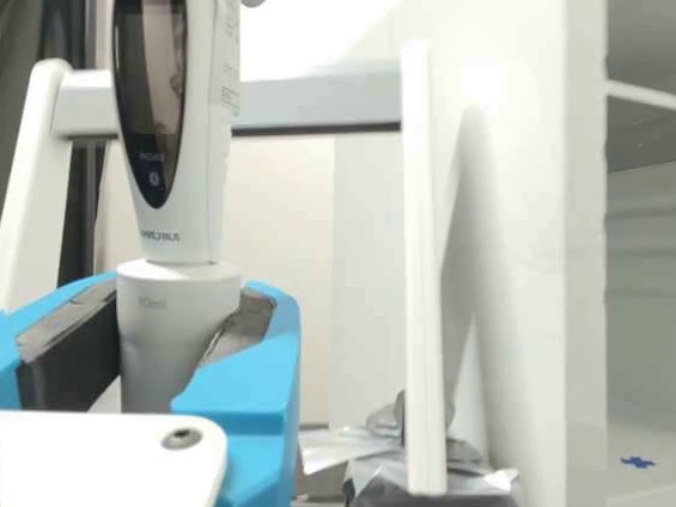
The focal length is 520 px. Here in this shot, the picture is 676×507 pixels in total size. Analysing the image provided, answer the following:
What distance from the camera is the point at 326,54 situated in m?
1.198

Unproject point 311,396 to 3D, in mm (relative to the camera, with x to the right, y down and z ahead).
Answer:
(-58, 318, 1162)

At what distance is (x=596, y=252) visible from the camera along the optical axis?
0.305 meters

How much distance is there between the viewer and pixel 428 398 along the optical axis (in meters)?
0.294

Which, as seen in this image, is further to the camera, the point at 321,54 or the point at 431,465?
the point at 321,54

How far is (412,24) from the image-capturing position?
1.491ft

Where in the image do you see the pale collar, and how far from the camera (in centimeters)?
(178, 309), 11.1 centimeters

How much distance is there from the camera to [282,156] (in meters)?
1.217

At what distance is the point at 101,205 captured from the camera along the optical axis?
1.280 metres

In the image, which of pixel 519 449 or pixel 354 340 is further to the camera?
pixel 354 340

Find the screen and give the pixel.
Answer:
[153, 95]

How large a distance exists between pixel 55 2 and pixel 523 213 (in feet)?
4.449

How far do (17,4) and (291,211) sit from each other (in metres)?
0.776

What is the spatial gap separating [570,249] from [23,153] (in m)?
0.369

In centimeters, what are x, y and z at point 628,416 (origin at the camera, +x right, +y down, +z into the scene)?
(29.9, 16.8, 53.7)

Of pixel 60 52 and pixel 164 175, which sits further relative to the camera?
pixel 60 52

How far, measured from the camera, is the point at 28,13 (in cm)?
122.5

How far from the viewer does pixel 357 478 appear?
0.996ft

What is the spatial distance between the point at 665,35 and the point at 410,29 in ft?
0.696
